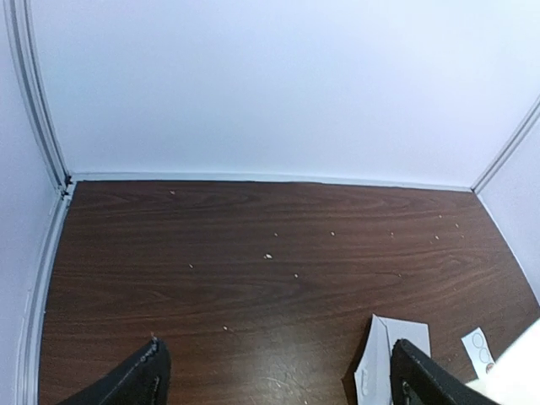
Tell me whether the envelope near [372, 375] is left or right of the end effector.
Right.
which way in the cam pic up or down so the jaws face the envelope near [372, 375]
Down.
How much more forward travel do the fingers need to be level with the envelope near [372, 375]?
17 centimetres.
